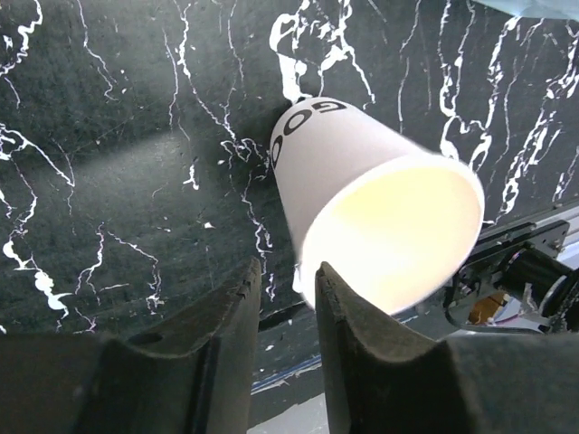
**camera distance: pixel [423, 47] less than pixel [23, 158]?
A. Yes
B. No**
B

**Work out how far pixel [388, 212] is from the camera's viewpoint.
A. 53.2 centimetres
B. 33.8 centimetres
C. 83.8 centimetres
D. 21.5 centimetres**
D

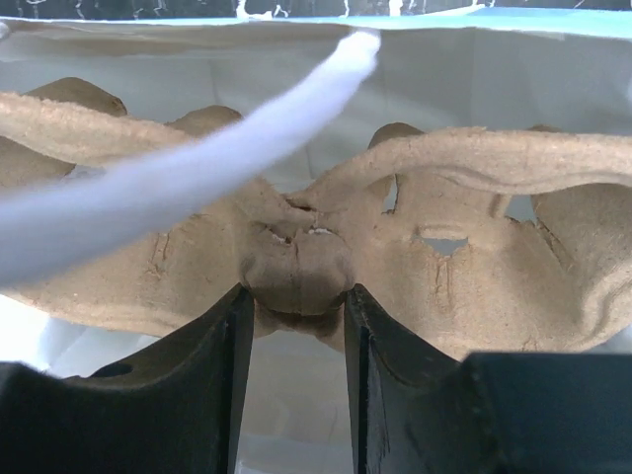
**camera distance: pixel [422, 192] less than pixel [221, 368]?
A. No
B. Yes**
A

**Work out how far pixel [104, 273] is from the camera's viewpoint.
A. 16.1 centimetres
B. 10.0 centimetres**
A

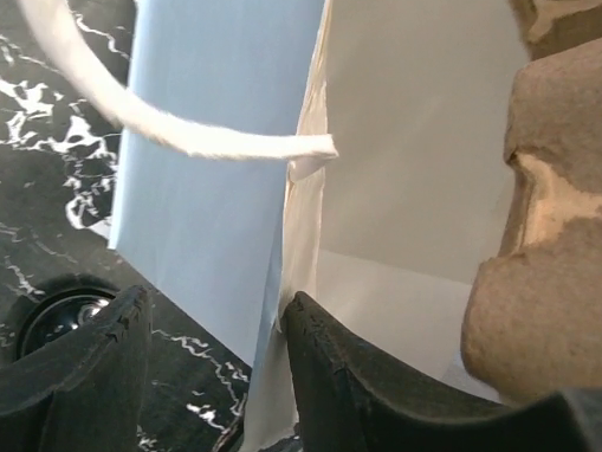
**camera distance: pixel [375, 392] less than pixel [315, 388]?
A. Yes
B. No**
A

**Work out how far pixel [544, 2] is from the camera's viewpoint.
A. 13.7 centimetres
B. 7.3 centimetres**
A

